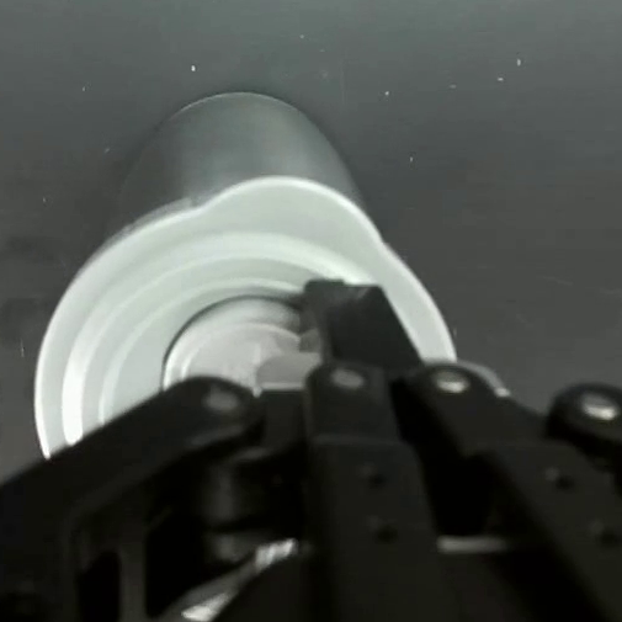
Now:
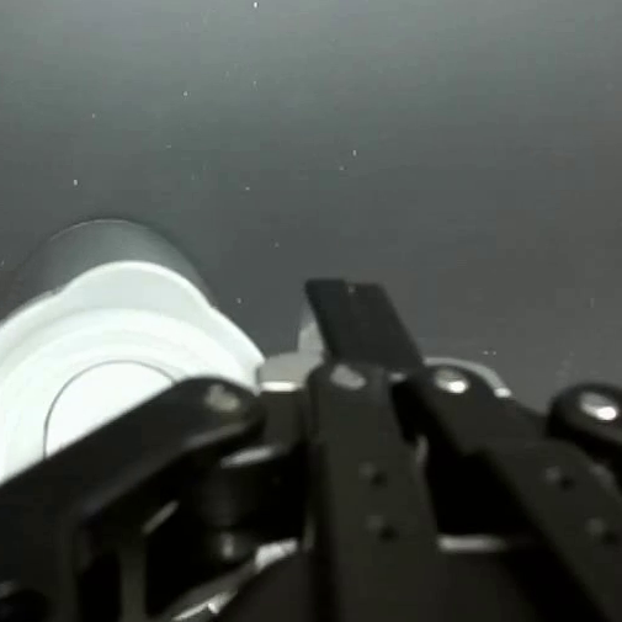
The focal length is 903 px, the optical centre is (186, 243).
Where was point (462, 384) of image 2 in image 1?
on the gripper
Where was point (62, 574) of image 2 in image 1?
on the gripper
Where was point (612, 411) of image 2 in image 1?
on the gripper
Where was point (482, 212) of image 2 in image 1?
out of view
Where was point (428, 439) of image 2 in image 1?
on the gripper
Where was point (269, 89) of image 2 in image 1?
out of view
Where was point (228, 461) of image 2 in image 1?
on the gripper
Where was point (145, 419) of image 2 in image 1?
on the gripper
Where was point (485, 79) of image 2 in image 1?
out of view
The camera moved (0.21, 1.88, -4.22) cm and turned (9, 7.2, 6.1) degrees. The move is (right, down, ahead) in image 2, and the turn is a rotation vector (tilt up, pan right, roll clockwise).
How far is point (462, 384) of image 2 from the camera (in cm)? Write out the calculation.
In image 1: it moves with the camera, so can't triangulate
Estimated depth ≈ 12.8 cm
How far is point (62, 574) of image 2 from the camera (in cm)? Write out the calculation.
In image 1: it moves with the camera, so can't triangulate
Estimated depth ≈ 9.0 cm
